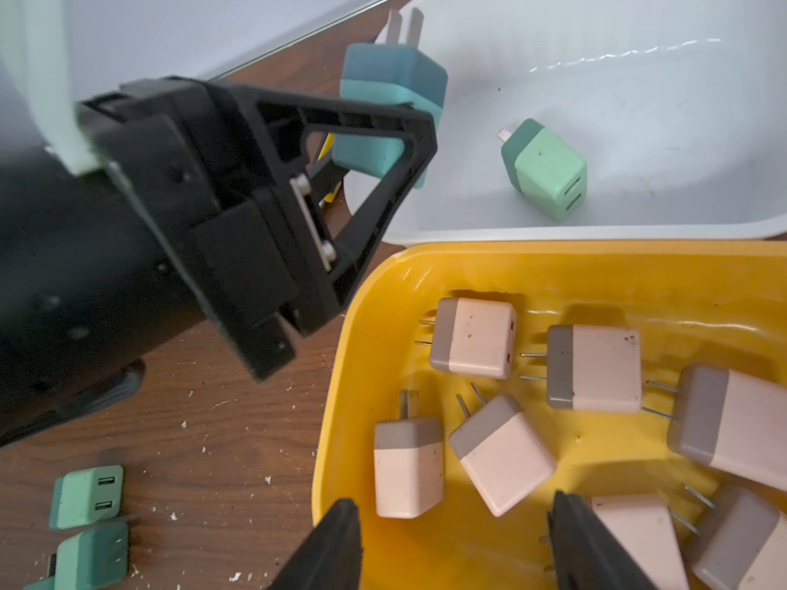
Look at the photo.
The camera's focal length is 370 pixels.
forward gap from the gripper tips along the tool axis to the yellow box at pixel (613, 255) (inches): 3.6
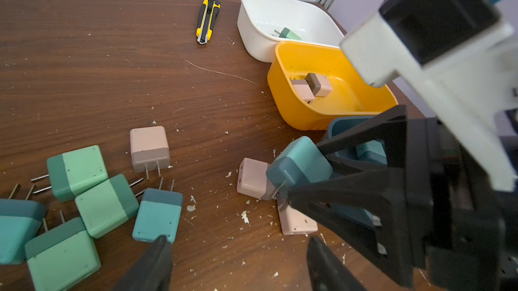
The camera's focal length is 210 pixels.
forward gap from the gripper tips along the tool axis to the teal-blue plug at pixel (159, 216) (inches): 3.3
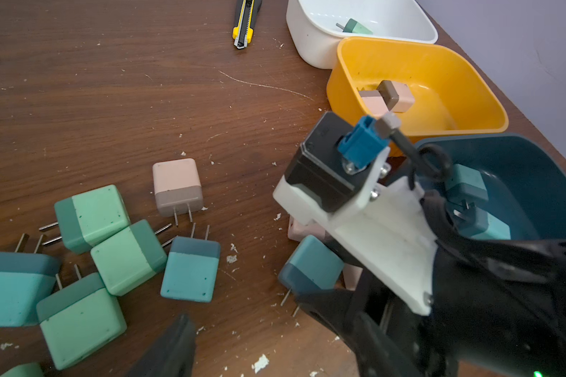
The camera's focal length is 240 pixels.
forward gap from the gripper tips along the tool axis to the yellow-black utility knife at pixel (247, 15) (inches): 15.7
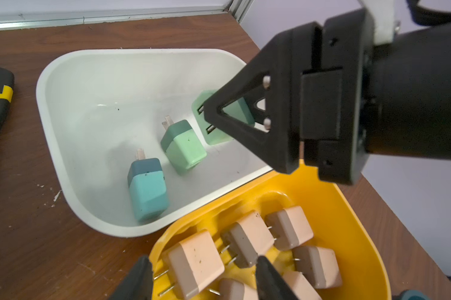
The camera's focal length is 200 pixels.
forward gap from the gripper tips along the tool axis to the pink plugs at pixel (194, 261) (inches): 2.1
